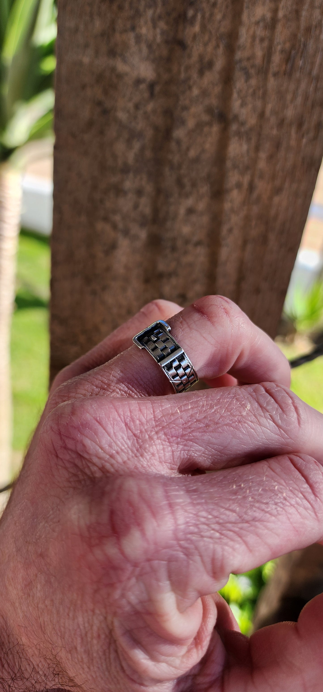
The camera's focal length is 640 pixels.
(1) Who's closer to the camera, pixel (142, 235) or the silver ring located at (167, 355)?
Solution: The silver ring located at (167, 355) sits closer.
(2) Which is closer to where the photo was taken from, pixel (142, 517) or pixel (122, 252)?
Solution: It looks like pixel (142, 517) is nearer.
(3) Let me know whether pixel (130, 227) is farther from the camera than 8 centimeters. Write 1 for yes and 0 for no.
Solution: 1
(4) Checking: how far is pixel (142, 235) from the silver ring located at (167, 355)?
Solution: It's about 5 centimeters.
